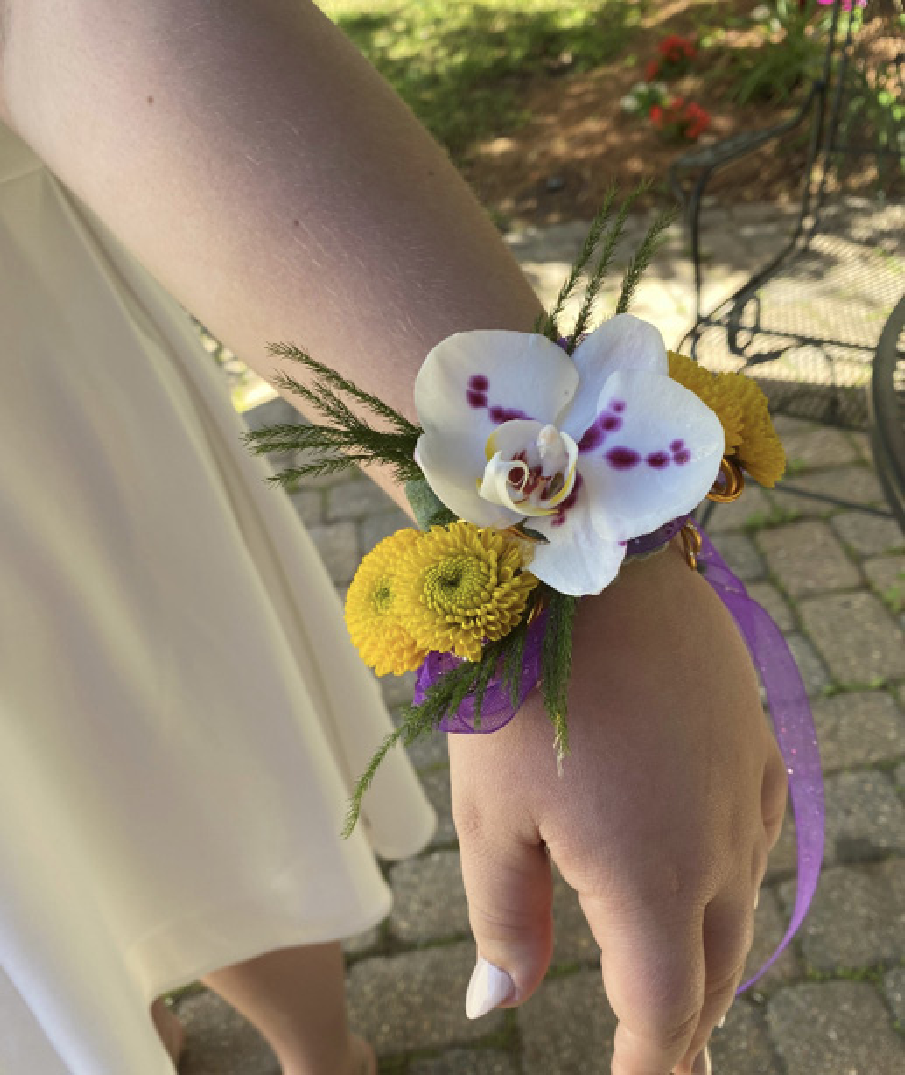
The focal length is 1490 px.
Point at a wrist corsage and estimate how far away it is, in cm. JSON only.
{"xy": [538, 499], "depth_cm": 39.0}
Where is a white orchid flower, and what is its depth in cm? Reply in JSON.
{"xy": [566, 443], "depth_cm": 39.0}
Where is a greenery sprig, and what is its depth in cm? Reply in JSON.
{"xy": [338, 428], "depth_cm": 44.0}
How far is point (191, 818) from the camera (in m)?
0.647
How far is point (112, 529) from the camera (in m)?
0.596
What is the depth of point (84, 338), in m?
0.578
